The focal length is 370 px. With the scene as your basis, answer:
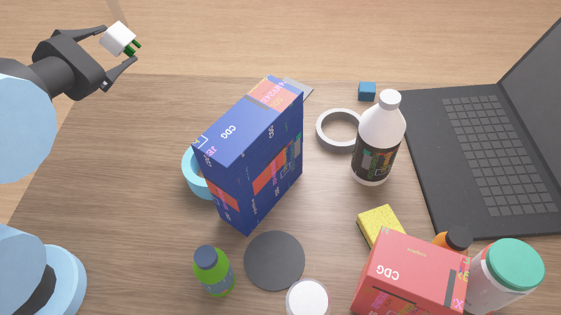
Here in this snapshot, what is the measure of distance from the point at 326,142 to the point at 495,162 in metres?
0.302

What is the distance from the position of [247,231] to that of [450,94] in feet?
1.650

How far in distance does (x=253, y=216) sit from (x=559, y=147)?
0.530m

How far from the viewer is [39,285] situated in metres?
0.511

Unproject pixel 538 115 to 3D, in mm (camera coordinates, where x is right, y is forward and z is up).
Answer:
(469, 672, 76)

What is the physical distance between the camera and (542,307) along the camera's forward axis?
533mm

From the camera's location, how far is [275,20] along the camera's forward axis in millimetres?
2160

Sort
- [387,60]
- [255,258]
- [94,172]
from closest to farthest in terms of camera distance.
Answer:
[255,258], [94,172], [387,60]

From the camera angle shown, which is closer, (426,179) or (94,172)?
(426,179)

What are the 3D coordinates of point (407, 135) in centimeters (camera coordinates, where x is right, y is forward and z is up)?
(24.3, 70.4, 4.1)

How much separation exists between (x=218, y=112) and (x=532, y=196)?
1.954 feet

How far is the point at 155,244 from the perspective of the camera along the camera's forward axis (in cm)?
61.3

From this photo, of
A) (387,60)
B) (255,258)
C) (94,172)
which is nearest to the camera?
(255,258)

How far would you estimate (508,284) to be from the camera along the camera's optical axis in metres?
0.427

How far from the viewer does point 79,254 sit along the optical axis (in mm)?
608

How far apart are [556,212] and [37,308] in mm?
807

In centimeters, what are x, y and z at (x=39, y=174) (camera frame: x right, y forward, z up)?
(-45.9, 70.3, -3.3)

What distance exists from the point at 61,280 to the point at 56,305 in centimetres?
3.7

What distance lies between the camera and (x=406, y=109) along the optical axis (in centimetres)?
74.2

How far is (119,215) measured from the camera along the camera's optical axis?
0.647m

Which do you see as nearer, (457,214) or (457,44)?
(457,214)

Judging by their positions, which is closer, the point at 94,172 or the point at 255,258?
the point at 255,258

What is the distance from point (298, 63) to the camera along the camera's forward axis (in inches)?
76.39
